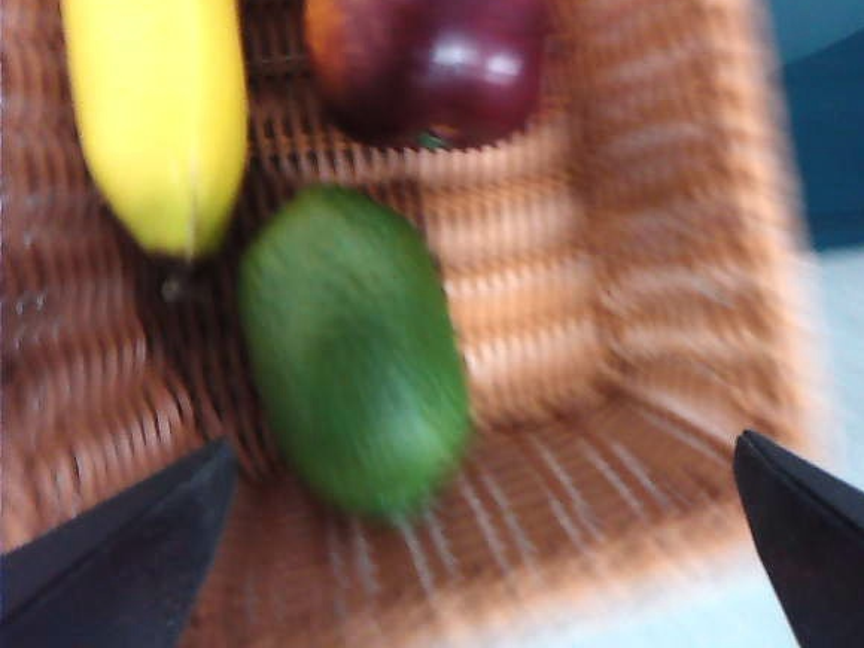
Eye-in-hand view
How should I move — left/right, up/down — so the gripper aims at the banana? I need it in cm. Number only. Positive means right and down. (-7.7, -6.1)
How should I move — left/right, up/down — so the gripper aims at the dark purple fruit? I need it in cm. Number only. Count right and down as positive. (-1.3, -7.3)
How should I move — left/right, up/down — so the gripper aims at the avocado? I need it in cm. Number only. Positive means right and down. (-3.2, -0.3)
